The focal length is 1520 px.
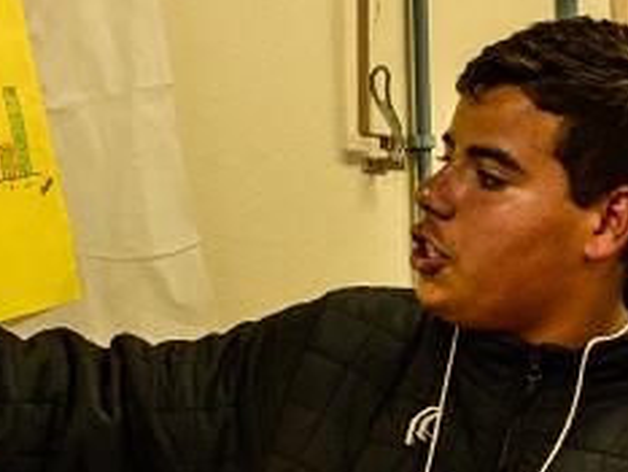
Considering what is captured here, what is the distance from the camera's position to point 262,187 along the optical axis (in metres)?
1.68

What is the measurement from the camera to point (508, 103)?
1.25 meters

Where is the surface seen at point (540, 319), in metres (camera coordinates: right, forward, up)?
(0.18, 1.26, -0.07)

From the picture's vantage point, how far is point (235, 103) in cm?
165

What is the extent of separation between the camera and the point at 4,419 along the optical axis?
1.20m

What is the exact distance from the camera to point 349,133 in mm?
1784

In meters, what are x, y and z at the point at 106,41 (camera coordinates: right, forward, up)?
(-0.20, 1.44, 0.18)

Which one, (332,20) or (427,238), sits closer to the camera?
(427,238)

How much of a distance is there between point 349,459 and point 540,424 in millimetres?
155

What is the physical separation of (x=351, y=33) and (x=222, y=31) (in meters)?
0.21

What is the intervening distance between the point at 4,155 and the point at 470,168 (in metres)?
0.41

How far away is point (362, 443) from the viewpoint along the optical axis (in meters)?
1.24

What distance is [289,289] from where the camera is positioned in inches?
67.4

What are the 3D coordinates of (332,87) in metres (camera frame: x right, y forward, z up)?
(0.02, 1.76, 0.17)

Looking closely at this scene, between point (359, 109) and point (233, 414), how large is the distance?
0.56m

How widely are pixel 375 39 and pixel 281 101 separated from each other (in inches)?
7.0

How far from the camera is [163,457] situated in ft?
4.26

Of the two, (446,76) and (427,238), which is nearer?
(427,238)

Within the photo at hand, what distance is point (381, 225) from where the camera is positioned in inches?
71.9

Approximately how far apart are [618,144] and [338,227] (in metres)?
0.56
